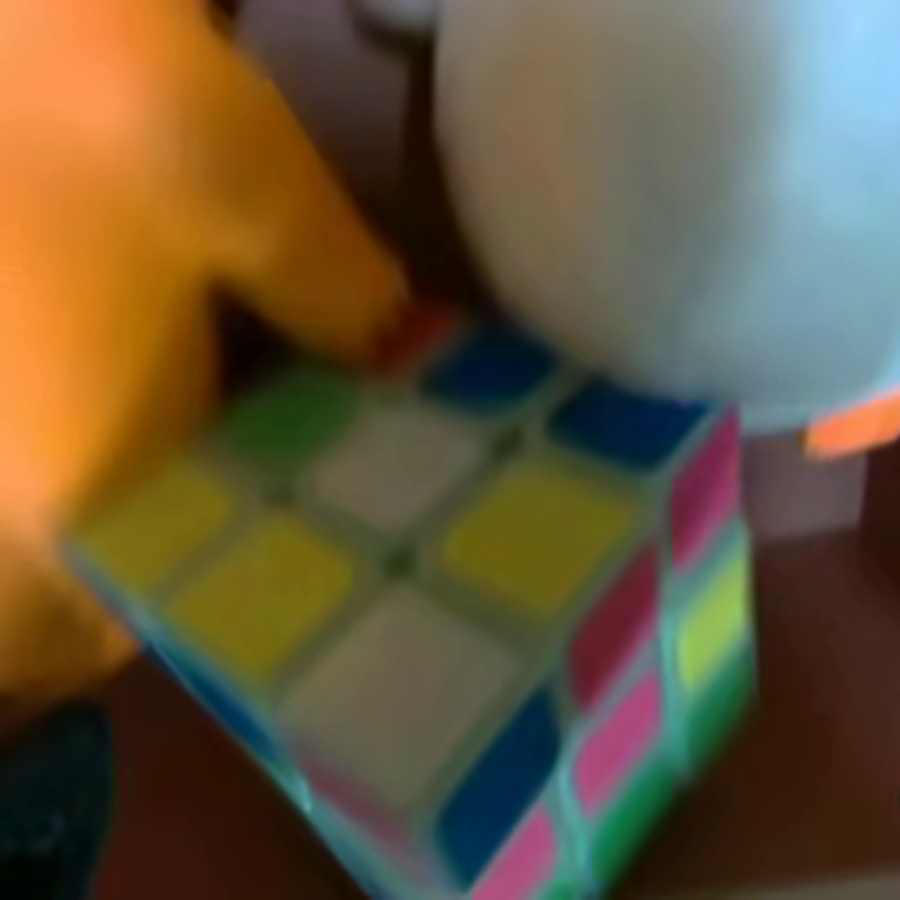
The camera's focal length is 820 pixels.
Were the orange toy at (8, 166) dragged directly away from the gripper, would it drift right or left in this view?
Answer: left
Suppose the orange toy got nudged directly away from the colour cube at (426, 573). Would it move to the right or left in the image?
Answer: left
